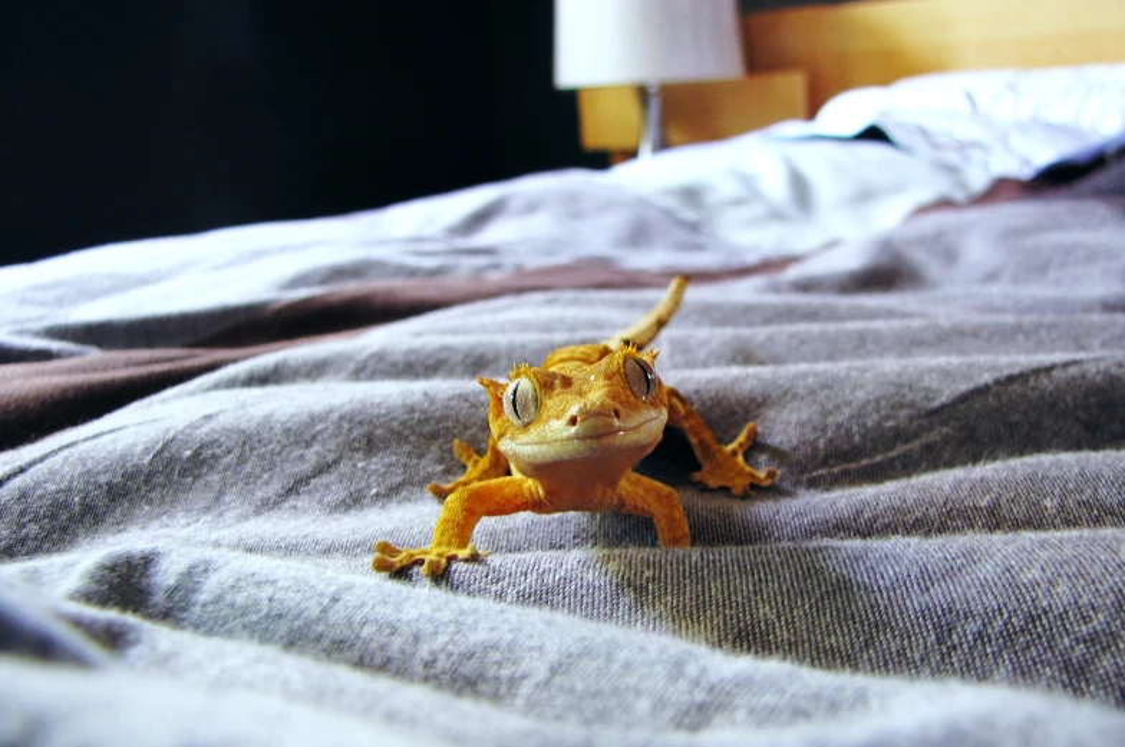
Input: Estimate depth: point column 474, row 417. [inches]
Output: 8.2 inches
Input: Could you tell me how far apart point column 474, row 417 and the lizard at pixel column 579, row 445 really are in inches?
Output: 1.9 inches
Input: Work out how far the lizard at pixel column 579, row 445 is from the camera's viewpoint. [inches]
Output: 6.4 inches
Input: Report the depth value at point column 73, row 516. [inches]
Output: 7.1 inches
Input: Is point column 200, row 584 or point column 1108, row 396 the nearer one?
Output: Point column 200, row 584
